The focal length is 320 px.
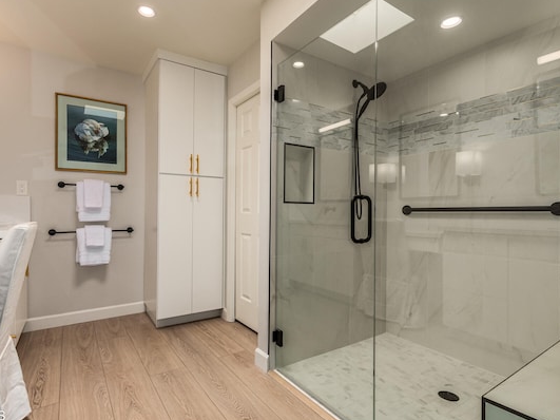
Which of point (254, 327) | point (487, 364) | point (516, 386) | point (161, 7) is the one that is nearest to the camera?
point (516, 386)

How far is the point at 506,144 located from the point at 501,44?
0.47m

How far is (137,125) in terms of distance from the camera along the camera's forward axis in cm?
301

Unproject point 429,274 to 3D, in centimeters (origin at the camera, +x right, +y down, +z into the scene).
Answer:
(90, 39, 194)

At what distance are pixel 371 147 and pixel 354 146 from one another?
0.10m

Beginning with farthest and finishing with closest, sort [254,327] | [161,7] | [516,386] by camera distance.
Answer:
[254,327], [161,7], [516,386]

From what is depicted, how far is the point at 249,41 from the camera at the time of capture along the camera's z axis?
252 cm

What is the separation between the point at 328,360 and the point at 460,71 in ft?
5.90

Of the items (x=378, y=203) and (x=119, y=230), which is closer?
(x=378, y=203)

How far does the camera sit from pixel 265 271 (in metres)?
2.01

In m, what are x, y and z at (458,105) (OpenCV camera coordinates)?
(1.00, -0.59, 1.82)

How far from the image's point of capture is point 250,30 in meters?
2.36

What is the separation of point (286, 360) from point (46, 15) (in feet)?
9.12

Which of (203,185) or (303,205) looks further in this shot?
(203,185)

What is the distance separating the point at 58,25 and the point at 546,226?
3195 mm

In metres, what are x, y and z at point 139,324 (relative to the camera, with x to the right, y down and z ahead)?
(-1.23, 1.00, 2.72)

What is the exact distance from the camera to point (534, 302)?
4.91ft

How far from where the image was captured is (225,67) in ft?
9.59

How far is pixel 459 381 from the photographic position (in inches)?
64.4

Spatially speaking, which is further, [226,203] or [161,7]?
[226,203]

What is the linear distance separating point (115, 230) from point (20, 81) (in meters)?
1.41

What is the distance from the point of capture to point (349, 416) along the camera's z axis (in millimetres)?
1537

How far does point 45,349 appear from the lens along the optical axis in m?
2.17
